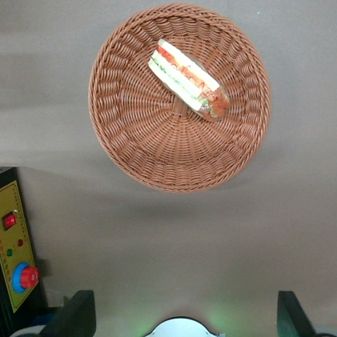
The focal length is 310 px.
If you want to line up with the round reddish-brown wicker basket near (138, 136), is it a left or a right move?
Left.
Current distance from fingertips to the sandwich near (190, 81)?
344 mm.
Give the vertical distance between the gripper's pointing direction and the round reddish-brown wicker basket near (138, 136) in the hand-mounted camera view.
Up by 93 mm.
How far should I advance the hand so its fingertips are level with the round reddish-brown wicker basket near (138, 136)?
414 mm.
